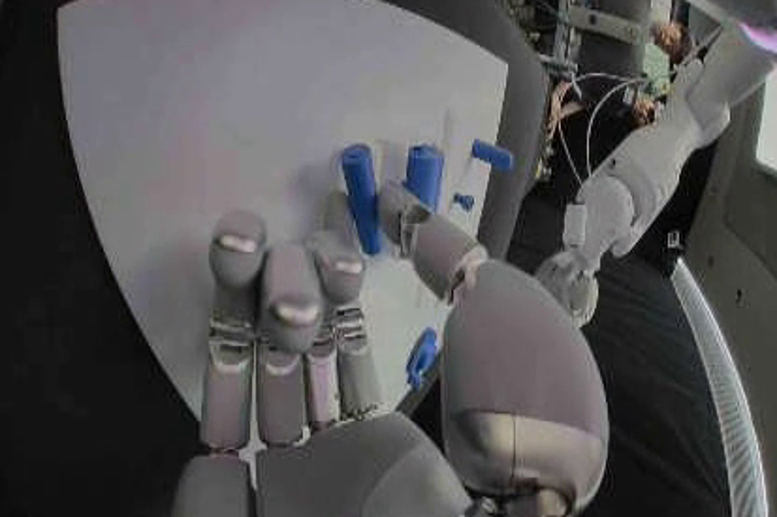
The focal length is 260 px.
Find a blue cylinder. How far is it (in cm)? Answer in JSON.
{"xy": [356, 158], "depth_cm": 11.3}
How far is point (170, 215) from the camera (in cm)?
7.4
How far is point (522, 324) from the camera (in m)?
0.068
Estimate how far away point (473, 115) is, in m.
0.227
